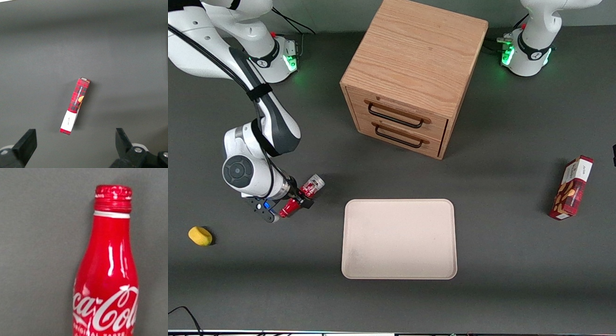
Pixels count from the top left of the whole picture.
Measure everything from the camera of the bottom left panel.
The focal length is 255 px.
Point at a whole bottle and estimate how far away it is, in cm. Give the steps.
Position in the image: (105, 313)
Endpoints: (72, 300), (138, 304)
Size in the image = √((138 − 72)² + (304 − 300)²) = 66 px
Actual size ≈ 4.6 cm
Depth = focal length × actual size ÷ size in the image = 255 × 4.6 ÷ 66 = 17.8 cm
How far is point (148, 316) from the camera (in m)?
0.234
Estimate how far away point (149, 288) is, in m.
0.227
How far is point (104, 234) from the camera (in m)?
0.163
